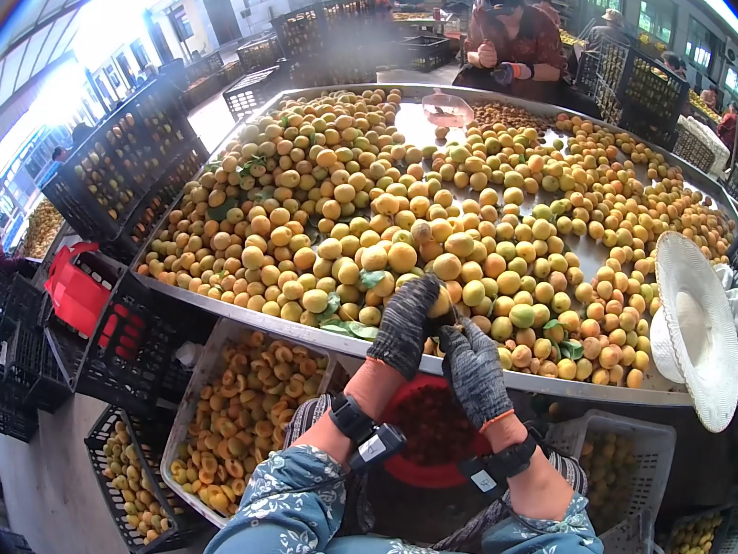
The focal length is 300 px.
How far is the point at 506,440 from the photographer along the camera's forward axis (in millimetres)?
259

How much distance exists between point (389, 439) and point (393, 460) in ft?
1.35

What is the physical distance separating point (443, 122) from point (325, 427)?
3.027 feet

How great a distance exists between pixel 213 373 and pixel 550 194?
101.9 cm

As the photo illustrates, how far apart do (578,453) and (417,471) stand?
384 millimetres

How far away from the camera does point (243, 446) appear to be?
568 millimetres

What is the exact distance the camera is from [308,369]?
65.5 centimetres

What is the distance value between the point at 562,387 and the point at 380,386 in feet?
0.93

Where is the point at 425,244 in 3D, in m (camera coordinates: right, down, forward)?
(0.105, -0.061, 0.542)

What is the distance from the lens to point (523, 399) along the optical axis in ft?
2.41

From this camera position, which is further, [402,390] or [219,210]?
[402,390]

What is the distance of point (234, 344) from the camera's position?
0.75 metres

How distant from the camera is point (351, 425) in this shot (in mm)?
298

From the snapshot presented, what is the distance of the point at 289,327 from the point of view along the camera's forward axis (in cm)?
47.6

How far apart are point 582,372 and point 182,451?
3.077 feet

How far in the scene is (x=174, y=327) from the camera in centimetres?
77.8

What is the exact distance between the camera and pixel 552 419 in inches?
26.88

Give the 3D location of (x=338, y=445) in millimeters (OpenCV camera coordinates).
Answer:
(-36, 190, 293)

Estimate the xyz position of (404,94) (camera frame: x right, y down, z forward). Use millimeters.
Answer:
(139, -743, 1023)
